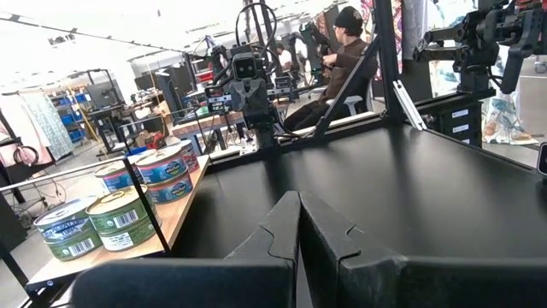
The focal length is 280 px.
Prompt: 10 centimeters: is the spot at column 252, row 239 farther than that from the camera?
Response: nope

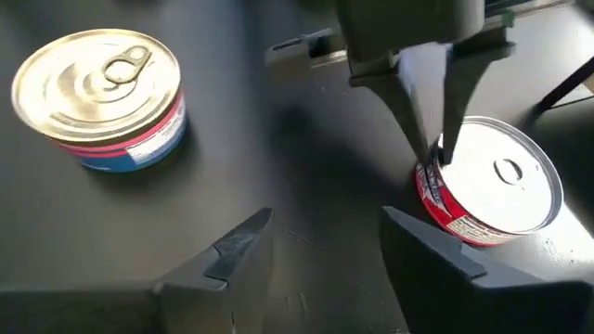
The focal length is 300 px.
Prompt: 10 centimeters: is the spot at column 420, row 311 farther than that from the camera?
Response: nope

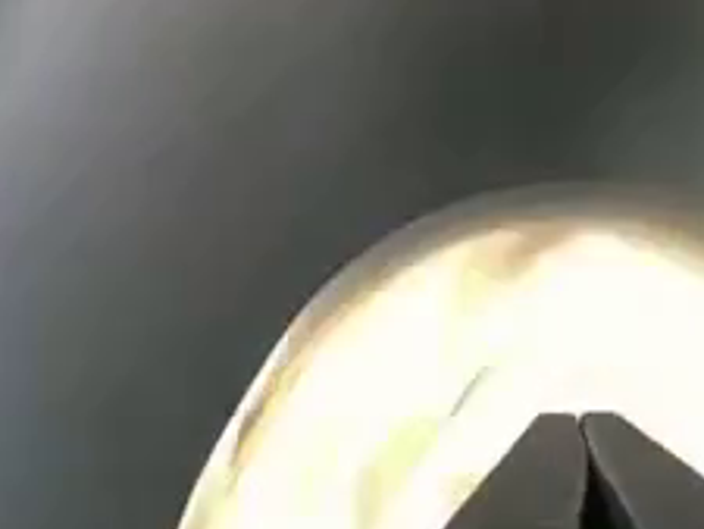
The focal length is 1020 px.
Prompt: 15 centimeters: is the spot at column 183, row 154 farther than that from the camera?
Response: yep

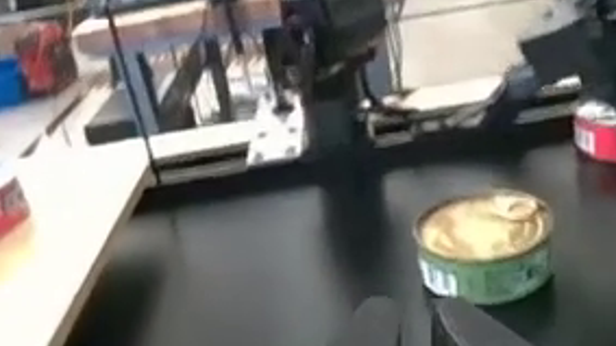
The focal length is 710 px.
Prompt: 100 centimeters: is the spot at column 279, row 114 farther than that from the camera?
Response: nope

